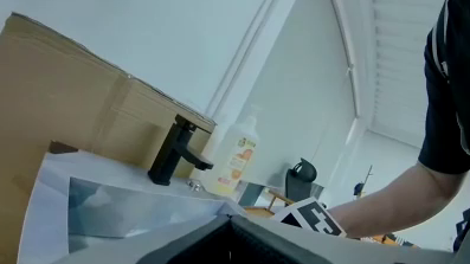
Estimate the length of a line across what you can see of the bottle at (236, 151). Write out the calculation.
True size: about 10.5 cm
Opposite edges: (220, 142), (250, 158)
Size in pixels = sqrt((250 - 220)^2 + (158 - 142)^2) = 34 px
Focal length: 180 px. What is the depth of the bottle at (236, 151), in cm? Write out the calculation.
Distance from the camera = focal length * true size / size in pixels = 180 * 10.5 / 34 = 55.6 cm
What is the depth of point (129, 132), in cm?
41.5
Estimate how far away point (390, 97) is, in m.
2.61
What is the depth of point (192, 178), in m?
0.57
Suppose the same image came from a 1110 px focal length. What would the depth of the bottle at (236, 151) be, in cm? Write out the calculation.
Distance from the camera = focal length * true size / size in pixels = 1110 * 10.5 / 34 = 342.8 cm
